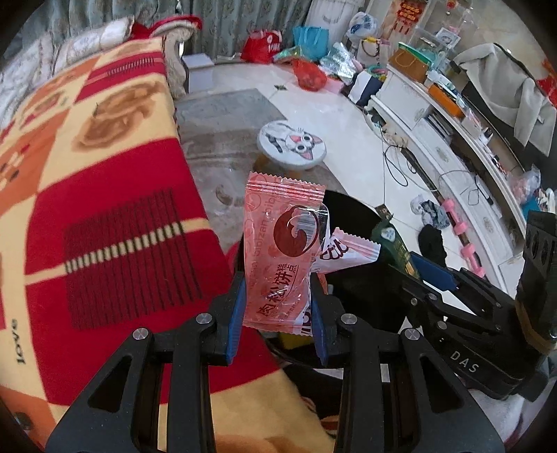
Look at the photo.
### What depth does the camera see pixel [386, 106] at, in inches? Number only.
49.2

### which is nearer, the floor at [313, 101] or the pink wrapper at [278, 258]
pink wrapper

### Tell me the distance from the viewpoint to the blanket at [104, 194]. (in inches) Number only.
6.9

